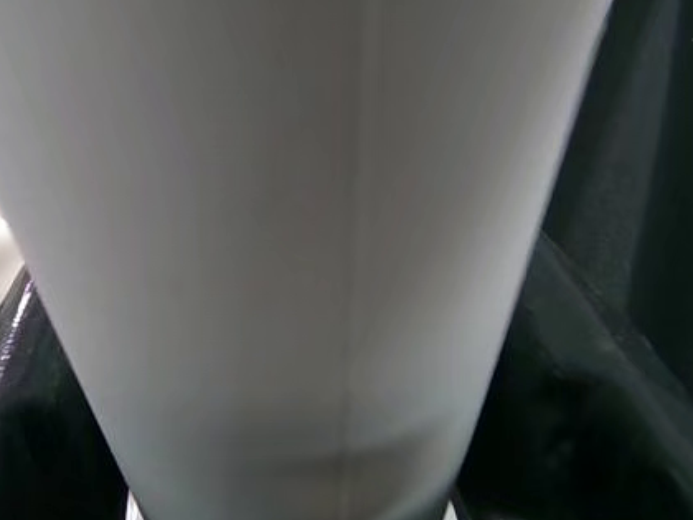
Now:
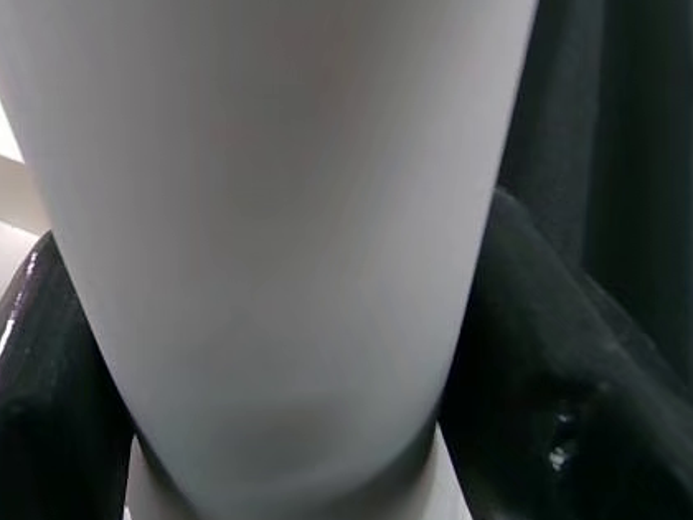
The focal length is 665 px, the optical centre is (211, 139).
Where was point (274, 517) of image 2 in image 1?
out of view
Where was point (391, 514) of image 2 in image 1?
out of view
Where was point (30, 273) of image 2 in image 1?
on the gripper
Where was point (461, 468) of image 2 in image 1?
on the gripper
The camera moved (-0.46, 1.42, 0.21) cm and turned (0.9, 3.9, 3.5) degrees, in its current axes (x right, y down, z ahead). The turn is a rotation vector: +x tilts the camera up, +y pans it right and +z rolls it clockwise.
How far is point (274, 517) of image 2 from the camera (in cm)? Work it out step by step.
In image 1: out of view, so can't triangulate
Estimated depth ≈ 6.3 cm
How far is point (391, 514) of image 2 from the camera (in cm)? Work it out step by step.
In image 1: out of view, so can't triangulate
Estimated depth ≈ 6.7 cm
